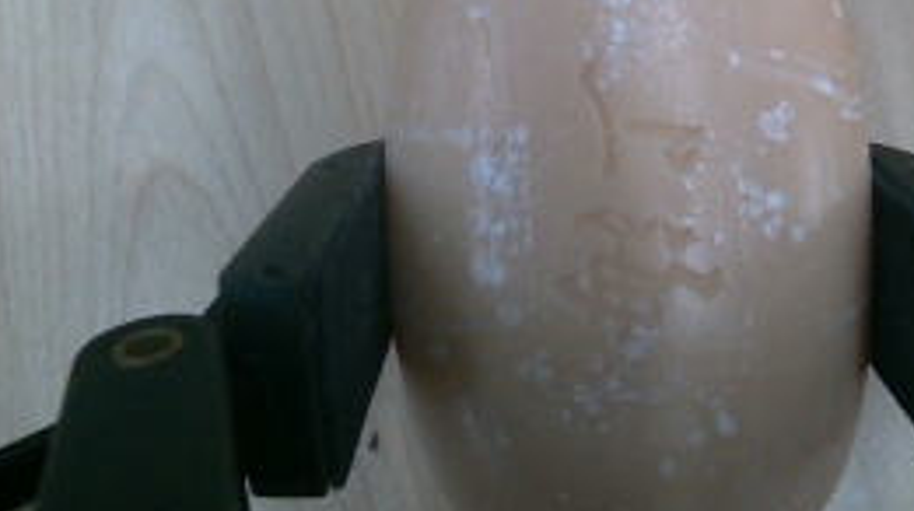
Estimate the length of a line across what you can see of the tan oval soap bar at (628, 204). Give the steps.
Physical size: about 5.1 cm
Opposite edges: (390, 204), (866, 204)
Size in pixels = 866 - 390 = 476 px
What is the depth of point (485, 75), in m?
0.076
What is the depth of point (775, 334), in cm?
7.4
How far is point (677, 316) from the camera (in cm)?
7.2
